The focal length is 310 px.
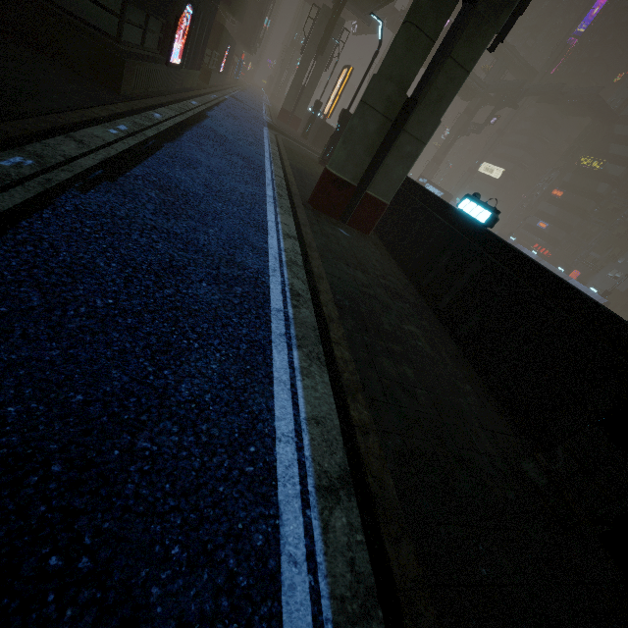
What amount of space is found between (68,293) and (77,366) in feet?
2.63

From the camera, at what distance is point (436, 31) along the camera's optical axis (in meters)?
7.26

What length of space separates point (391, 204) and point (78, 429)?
10340 millimetres

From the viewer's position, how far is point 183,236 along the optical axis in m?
4.30

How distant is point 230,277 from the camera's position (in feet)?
13.4

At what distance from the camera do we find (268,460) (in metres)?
2.37

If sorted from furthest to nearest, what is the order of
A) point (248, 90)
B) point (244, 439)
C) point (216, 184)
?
point (248, 90), point (216, 184), point (244, 439)

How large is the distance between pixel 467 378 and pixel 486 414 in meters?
0.79

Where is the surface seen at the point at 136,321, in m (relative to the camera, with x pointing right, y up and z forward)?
(-1.57, -0.07, 2.78)

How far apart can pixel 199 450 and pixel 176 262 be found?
7.83ft

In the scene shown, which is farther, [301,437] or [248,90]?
[248,90]

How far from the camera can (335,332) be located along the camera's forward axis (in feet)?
14.1

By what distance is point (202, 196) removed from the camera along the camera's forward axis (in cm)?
576

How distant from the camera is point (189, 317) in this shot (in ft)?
10.3

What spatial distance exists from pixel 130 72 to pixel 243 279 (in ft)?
27.4

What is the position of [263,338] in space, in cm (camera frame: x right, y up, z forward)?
(-56, -27, 346)

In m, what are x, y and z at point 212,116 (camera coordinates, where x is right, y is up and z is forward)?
(-4.23, 8.24, 13.08)

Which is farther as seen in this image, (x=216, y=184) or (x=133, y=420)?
(x=216, y=184)

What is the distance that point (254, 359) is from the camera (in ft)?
10.3

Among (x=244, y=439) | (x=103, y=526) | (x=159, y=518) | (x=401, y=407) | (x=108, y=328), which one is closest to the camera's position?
(x=103, y=526)

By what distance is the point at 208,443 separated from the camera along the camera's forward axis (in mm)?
2244

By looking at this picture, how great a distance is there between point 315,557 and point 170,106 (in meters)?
13.1

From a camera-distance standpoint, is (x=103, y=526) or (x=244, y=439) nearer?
(x=103, y=526)
